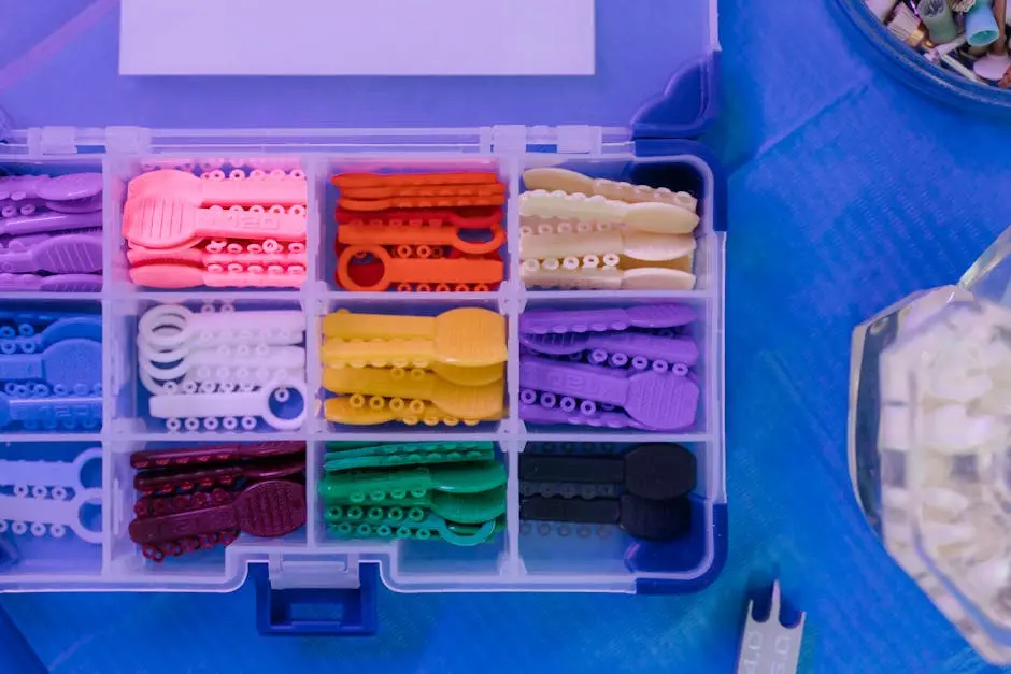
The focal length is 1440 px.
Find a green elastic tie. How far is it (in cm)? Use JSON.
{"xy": [411, 483], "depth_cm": 31.8}
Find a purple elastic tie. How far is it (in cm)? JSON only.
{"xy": [618, 390], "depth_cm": 31.8}
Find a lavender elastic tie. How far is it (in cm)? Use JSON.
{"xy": [606, 319], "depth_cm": 32.1}
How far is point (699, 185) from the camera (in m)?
0.321
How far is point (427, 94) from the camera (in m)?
0.326
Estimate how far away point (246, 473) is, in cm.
32.2
